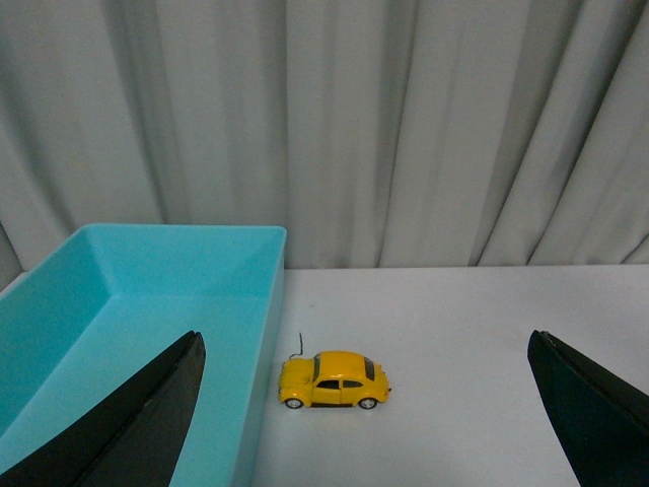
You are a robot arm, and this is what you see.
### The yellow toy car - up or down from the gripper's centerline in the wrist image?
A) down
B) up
A

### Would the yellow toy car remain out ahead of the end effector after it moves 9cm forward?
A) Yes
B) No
A

